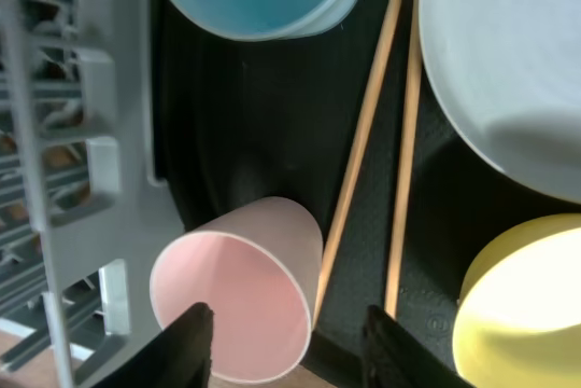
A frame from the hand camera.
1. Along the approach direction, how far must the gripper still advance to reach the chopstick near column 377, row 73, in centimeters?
12.1 cm.
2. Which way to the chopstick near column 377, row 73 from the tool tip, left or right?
Right.
